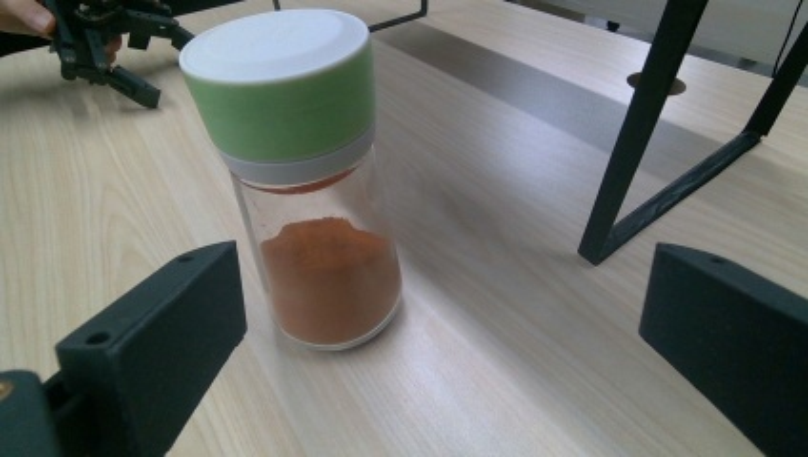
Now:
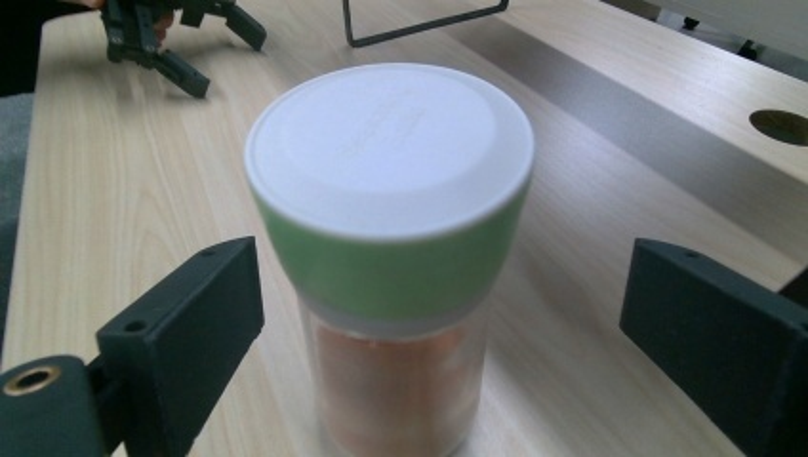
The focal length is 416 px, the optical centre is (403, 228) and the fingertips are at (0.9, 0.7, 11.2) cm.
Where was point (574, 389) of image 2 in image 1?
[484, 283]
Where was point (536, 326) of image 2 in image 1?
[453, 244]
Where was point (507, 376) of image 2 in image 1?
[428, 280]
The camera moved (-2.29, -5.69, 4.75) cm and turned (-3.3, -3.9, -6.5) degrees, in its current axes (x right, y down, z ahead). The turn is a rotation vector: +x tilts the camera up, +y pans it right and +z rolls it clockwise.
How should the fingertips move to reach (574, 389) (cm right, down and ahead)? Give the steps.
Same point in image 1: (484, 283)
Lens distortion: small
Corrected for the turn = (484, 283) rotated by (3.3, 3.9, 6.5) degrees = (508, 270)
Parallax in y = 270 − 389 = -119 px
Pixels from centre = 270 − 228 = 42 px
Depth = (focal length × move down − pixels from centre × move ahead) / parallax = (416 × (-5.69) − 42 × 4.75) / (-119) = (-2367.04 − 199.5) / (-119) = -2566.54 / (-119) = 21.6 cm
Right of the camera ≈ 9.0 cm
Down from the camera ≈ 8.5 cm
From the fingertips = (right, down, depth) − fingertips = (9.0, 8.5, 21.6) − (0.9, 0.7, 11.2) = (8.1, 7.8, 10.4) cm
Between the fingers? no
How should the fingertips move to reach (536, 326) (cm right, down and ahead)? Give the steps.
Same point in image 1: (453, 244)
Lens distortion: small
Corrected for the turn = (453, 244) rotated by (3.3, 3.9, 6.5) degrees = (481, 227)
Parallax in y = 227 − 326 = -99 px
Pixels from centre = 227 − 228 = -1 px
Depth = (focal length × move down − pixels from centre × move ahead) / parallax = (416 × (-5.69) − (-1) × 4.75) / (-99) = (-2367.04 − (-4.75)) / (-99) = -2362.29 / (-99) = 23.9 cm
Right of the camera = (x − centre x) × depth / focal length = (536 − 403) × 23.9 / 416 = 7.6 cm
Down from the camera = (y − centre y) × depth / focal length = (326 − 228) × 23.9 / 416 = 5.6 cm
From the fingertips = (right, down, depth) − fingertips = (7.6, 5.6, 23.9) − (0.9, 0.7, 11.2) = (6.7, 4.9, 12.7) cm
Between the fingers? no
